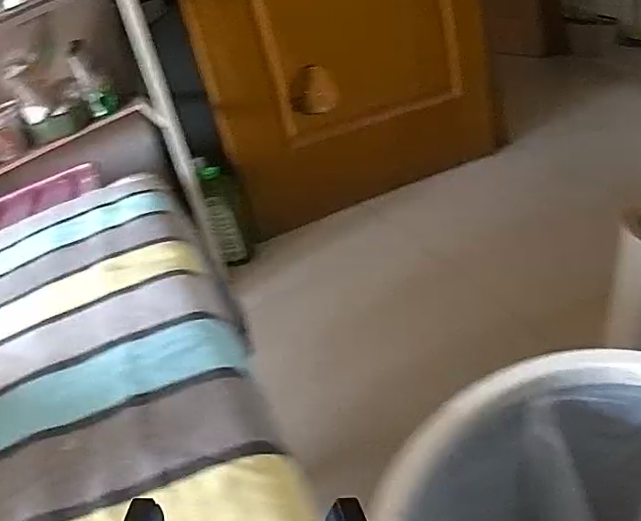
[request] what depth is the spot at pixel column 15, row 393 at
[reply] 0.265m.
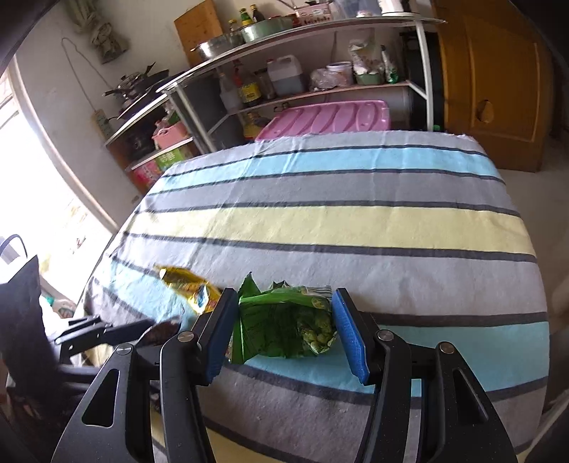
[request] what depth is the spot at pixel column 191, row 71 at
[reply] 0.630m.
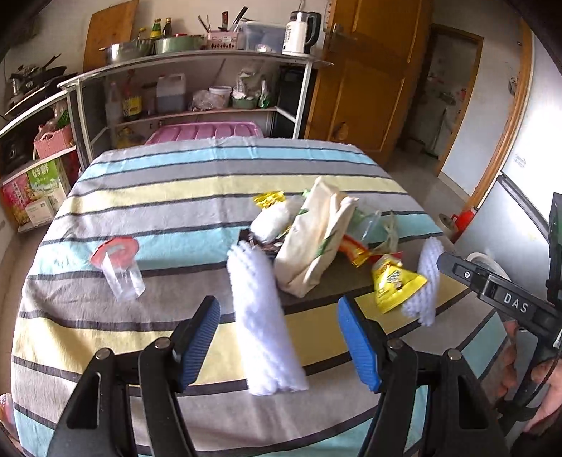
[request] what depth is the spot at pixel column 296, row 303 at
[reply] 0.171m.
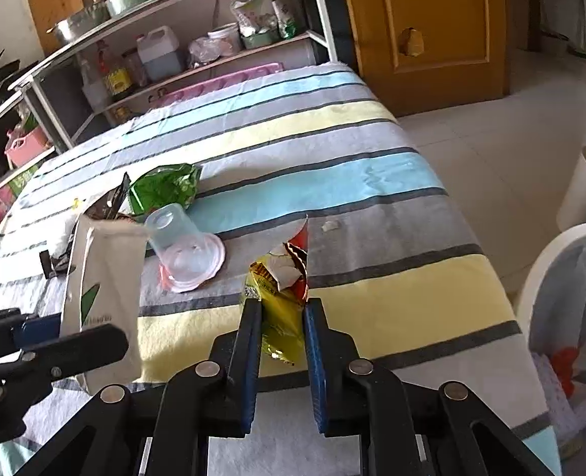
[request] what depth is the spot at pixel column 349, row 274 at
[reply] 0.162m.
